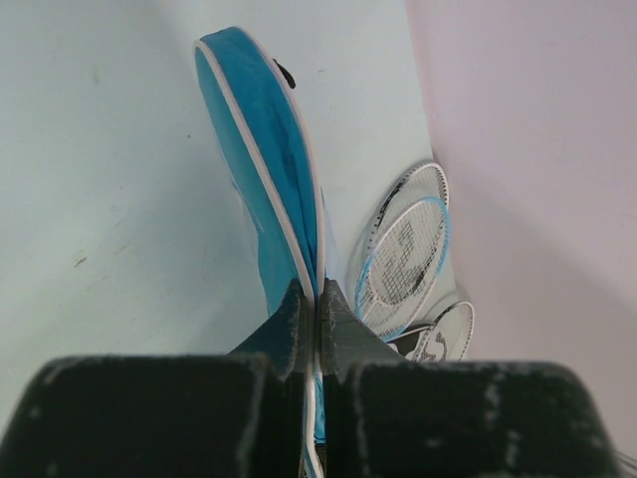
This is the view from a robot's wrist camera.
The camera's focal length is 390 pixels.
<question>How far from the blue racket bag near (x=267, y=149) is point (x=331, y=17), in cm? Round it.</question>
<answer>Estimated: 31cm.</answer>
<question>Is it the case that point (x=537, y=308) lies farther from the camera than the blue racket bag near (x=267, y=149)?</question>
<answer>yes</answer>
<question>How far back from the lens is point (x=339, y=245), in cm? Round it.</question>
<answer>Around 50cm.</answer>
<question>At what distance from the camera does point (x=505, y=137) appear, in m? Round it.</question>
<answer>Estimated at 0.53m.</answer>
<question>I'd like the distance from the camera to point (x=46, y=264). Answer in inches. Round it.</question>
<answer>It's 11in away.</answer>
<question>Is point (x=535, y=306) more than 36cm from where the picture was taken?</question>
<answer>yes</answer>
